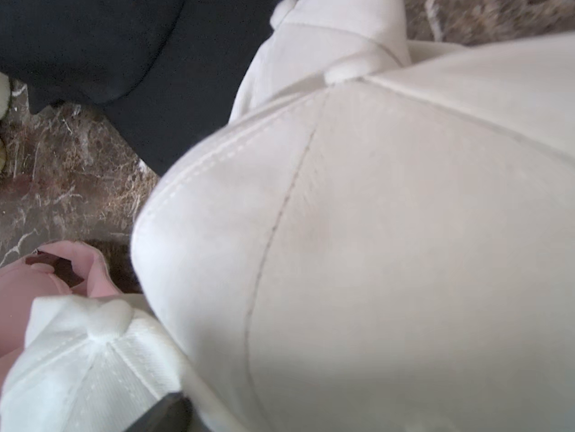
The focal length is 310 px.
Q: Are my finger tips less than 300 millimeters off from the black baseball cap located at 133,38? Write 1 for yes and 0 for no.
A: 1
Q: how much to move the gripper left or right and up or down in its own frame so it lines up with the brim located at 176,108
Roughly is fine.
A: left by 10 centimeters / up by 7 centimeters
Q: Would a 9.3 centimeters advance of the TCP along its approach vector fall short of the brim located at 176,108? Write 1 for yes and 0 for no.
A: 1
